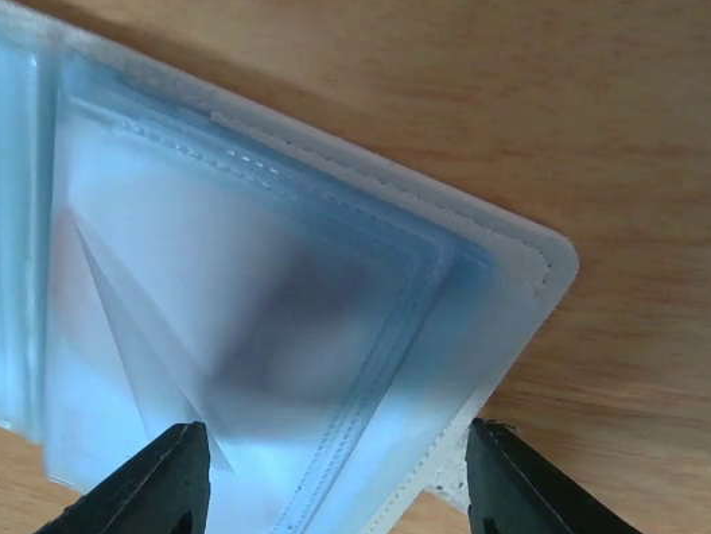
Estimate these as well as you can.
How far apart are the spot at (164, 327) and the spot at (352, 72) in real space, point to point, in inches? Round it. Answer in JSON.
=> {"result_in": 2}
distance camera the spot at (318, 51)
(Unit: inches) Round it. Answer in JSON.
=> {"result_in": 3}
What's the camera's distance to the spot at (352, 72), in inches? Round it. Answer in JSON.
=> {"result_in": 3}
